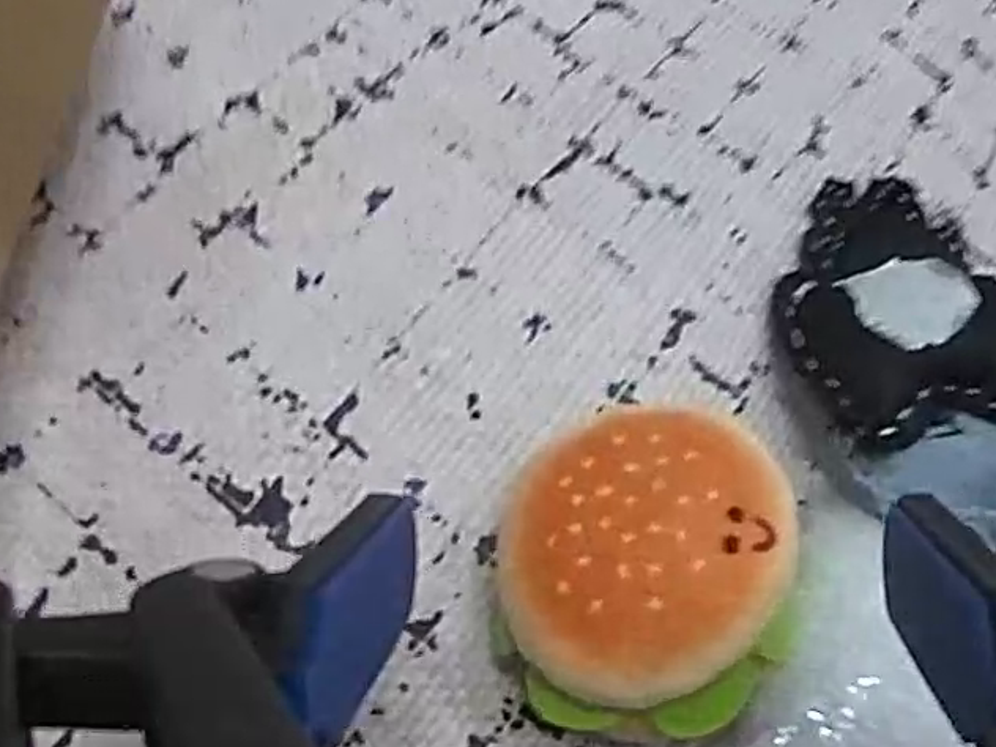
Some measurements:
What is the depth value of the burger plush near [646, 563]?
18.0 centimetres

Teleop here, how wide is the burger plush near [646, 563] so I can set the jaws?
4.8 centimetres

